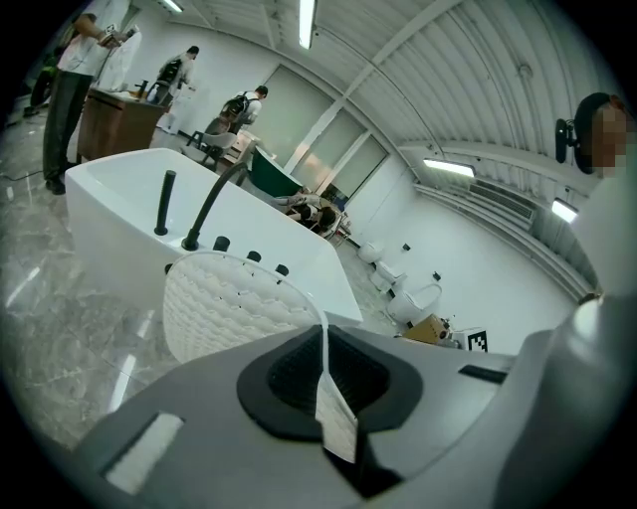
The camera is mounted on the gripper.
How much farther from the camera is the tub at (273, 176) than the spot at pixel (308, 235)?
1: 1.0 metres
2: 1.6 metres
2: 1.6 metres
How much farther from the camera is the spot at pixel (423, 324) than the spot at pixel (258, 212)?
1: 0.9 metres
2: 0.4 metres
1: 0.9 metres
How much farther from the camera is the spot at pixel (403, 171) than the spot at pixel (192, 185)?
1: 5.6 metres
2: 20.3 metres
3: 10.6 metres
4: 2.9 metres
4: 2.9 metres
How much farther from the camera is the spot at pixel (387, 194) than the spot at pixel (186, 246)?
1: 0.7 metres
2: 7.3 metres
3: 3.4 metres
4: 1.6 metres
3: 3.4 metres
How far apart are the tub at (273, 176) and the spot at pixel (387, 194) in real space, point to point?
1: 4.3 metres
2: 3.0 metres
2: 3.0 metres
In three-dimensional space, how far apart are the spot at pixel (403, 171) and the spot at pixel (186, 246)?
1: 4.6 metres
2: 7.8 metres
1: 4.6 metres
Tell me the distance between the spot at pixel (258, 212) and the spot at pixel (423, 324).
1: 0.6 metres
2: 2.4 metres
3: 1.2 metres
2: 2.4 metres
